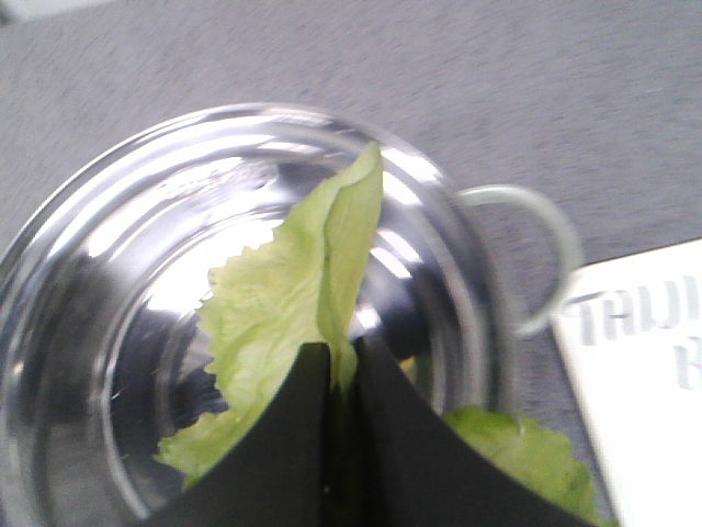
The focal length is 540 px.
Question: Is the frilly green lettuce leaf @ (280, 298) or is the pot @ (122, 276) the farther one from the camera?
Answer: That's the pot.

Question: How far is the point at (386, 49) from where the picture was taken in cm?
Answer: Estimated at 43.9 cm.

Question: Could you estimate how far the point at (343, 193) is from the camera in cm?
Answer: 11.5 cm, roughly.

